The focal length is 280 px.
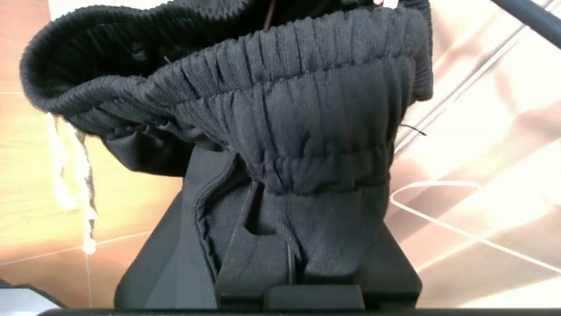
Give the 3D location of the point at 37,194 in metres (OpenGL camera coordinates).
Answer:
(-0.909, -0.131, -1.056)

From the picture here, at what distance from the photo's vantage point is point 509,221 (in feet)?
1.950

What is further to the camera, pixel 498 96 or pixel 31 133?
pixel 31 133

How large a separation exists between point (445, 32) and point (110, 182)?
1.332 metres

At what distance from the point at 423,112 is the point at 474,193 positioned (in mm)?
232

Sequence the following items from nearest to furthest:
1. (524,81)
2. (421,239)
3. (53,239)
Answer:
(524,81)
(421,239)
(53,239)

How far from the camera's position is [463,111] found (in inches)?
25.51

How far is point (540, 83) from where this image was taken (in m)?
0.522

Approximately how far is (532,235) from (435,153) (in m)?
0.259

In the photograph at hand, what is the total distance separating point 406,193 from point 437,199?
112 mm

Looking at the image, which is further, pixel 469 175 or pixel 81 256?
pixel 81 256

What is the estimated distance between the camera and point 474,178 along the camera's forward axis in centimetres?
63.5

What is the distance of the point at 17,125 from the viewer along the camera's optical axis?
1.160 meters

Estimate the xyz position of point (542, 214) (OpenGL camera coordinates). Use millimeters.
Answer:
(522, -107, -544)

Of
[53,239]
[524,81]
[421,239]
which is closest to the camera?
[524,81]

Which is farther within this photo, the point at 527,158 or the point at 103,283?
the point at 103,283

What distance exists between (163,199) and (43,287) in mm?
509

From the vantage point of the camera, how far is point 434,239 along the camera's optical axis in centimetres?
74.8

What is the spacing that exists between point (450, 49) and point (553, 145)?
289 mm

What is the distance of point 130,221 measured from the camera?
3.859 ft

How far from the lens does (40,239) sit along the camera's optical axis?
39.01 inches

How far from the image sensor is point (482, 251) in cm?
66.0

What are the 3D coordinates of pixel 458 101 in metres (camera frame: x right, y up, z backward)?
(0.425, 0.137, -0.653)
